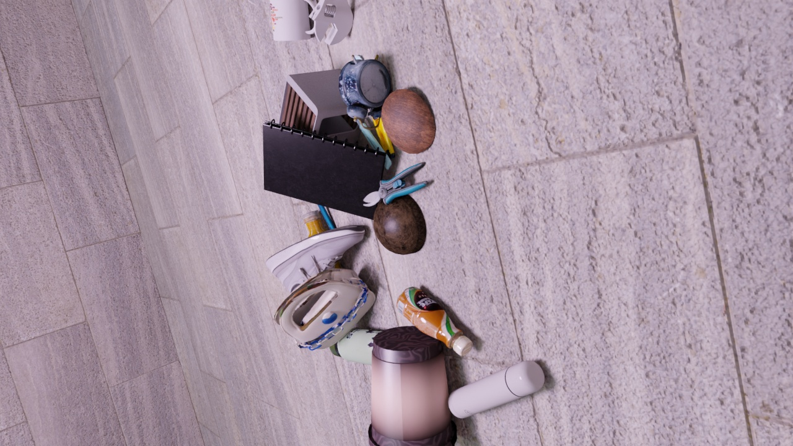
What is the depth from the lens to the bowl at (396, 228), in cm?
107.0
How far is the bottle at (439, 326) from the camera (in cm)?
104.4
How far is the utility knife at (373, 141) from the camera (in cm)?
106.2
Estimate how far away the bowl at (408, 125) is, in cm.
96.8
